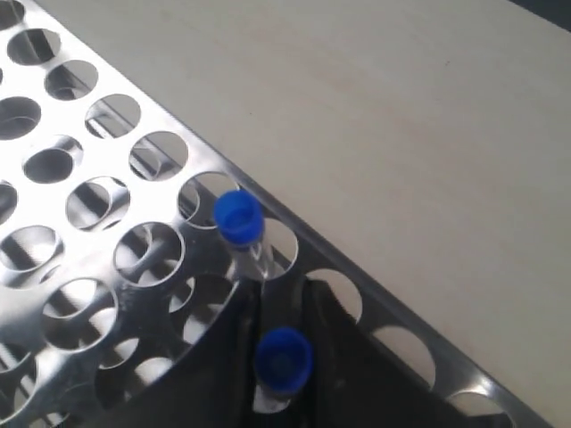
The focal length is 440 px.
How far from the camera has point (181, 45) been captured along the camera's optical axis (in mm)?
317

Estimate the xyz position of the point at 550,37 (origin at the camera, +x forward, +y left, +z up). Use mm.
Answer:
(339, -203, 121)

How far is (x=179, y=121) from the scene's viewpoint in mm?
169

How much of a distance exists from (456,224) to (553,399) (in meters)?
0.10

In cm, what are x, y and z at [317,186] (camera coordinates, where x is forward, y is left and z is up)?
(26.2, -2.0, 0.5)

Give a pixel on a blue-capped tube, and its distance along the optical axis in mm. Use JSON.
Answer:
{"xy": [285, 357], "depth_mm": 93}

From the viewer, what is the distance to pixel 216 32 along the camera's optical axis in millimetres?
326

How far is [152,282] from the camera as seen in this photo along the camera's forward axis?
0.14 m

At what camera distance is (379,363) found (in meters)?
0.08

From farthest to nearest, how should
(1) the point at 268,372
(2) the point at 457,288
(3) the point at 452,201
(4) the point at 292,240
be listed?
(3) the point at 452,201 → (2) the point at 457,288 → (4) the point at 292,240 → (1) the point at 268,372

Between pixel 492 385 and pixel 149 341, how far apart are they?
0.327ft

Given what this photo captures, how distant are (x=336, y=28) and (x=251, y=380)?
29.7cm

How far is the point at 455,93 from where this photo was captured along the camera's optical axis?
1.002 ft

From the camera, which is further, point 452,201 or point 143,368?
point 452,201

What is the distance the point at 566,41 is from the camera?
1.108ft

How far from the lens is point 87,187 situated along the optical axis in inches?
6.41

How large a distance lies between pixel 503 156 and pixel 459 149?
1.06 inches

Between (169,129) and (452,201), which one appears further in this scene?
(452,201)
